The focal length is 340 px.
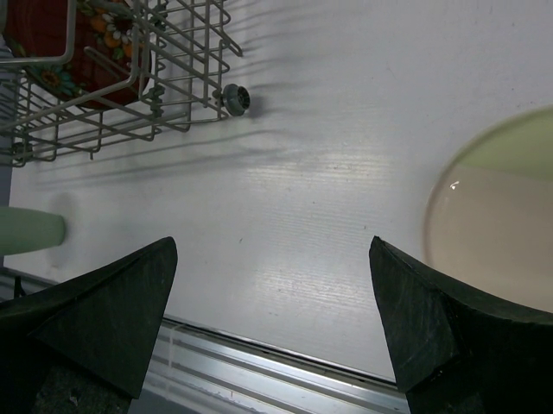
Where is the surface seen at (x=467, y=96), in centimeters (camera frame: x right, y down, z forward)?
(16.2, -9.6, 29.6)

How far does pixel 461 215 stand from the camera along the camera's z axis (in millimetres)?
288

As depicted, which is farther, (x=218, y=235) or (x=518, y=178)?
(x=218, y=235)

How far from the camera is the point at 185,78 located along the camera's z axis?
0.391m

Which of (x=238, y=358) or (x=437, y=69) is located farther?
(x=238, y=358)

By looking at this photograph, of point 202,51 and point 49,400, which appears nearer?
point 49,400

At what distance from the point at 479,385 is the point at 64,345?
89 mm

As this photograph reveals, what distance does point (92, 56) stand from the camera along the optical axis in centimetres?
37.2

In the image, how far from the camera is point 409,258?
0.116 metres

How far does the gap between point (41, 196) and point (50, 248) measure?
0.100 meters

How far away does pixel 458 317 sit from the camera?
73 mm

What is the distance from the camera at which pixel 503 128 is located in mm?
276

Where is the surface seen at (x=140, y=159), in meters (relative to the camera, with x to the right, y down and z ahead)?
(-0.206, -0.066, 0.488)

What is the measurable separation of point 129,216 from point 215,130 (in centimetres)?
18.9

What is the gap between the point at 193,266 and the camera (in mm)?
430

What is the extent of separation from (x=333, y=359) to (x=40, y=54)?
0.431 m

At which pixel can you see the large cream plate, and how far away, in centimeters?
(497,216), 27.5 centimeters

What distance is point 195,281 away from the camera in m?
0.426
